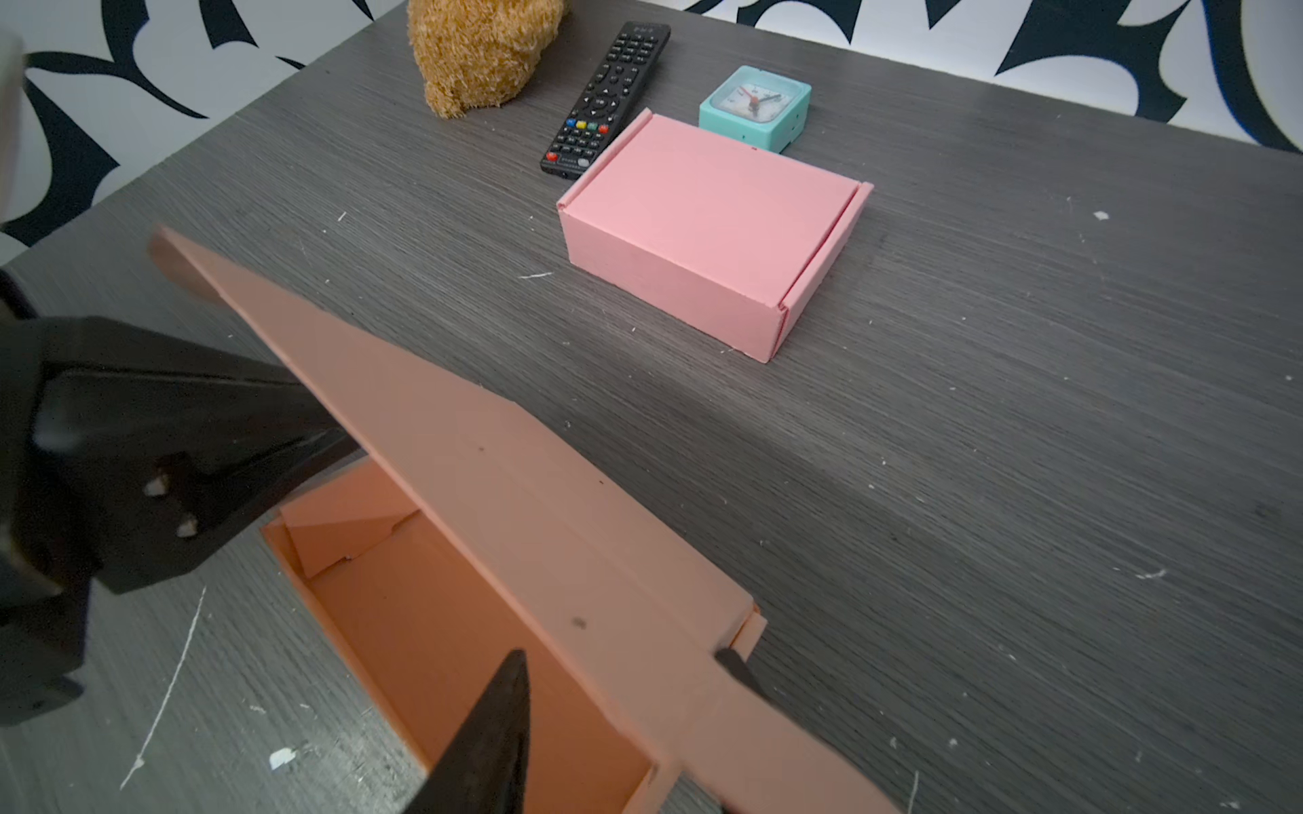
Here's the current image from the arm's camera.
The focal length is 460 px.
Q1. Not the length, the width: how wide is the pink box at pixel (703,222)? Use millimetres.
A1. 109 millimetres

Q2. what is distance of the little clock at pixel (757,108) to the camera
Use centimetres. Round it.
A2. 32 centimetres

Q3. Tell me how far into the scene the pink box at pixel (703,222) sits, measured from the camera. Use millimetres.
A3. 259 millimetres

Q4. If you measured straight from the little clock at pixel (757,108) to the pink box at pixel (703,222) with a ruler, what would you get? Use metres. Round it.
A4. 0.13 metres

